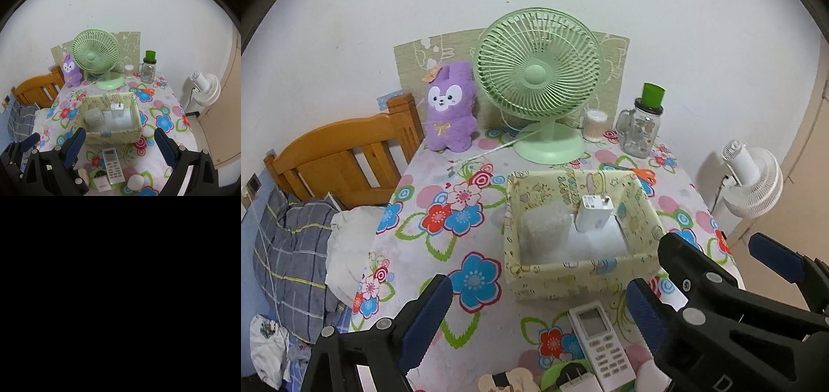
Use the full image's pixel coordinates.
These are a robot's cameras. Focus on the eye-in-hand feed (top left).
Q: What distance separates the fabric box seen at (111,136) from the remote seen at (113,164)? [cm] Write numbers in words.
A: Nine centimetres
Q: Estimate the distance from the camera to pixel (100,82). [cm] Write numbers in words.
A: Fifty-three centimetres
Q: What's the range from the camera to the fabric box seen at (111,136)? [cm] Write numbers in words.
A: Twenty-three centimetres
Q: How far is pixel (100,82) from pixel (85,63)? [cm] Write numbers in words.
A: Nineteen centimetres
Q: Find the real distance, not the image one, between pixel (174,116) and pixel (167,142). [cm] Write numbers in words.
A: Thirty-four centimetres
